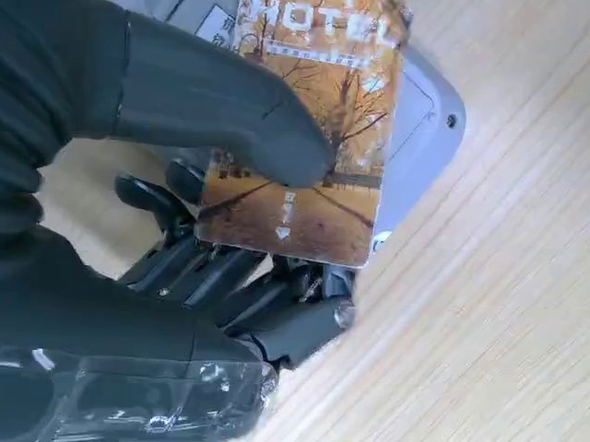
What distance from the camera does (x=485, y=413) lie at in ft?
0.619

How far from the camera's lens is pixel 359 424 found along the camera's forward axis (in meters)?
0.187

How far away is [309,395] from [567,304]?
126mm

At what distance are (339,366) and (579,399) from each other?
0.407 ft

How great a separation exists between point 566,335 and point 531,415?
0.151ft

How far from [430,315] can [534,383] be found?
0.224 feet

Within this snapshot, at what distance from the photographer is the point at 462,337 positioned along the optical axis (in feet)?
0.579

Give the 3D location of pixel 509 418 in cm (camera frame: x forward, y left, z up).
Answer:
(19.0, -10.7, -9.8)

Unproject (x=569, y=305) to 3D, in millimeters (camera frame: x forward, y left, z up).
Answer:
(174, -126, -39)

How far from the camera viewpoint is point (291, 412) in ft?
0.604

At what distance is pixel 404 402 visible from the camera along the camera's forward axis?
0.185 metres

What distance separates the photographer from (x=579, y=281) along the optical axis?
171mm

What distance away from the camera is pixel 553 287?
17.1cm

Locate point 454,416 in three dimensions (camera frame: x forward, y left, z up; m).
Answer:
(0.188, -0.078, -0.096)

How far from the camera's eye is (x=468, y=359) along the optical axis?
18.0 cm

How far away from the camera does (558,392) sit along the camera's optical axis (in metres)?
0.187
